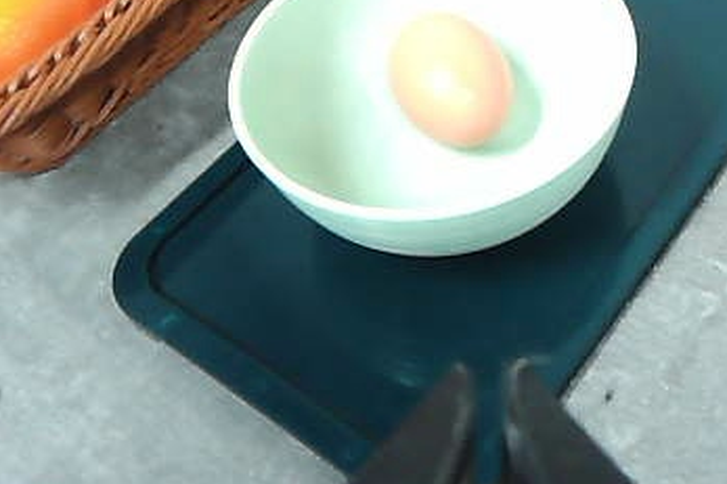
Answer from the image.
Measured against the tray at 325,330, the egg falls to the right in the image.
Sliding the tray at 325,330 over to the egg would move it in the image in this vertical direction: up.
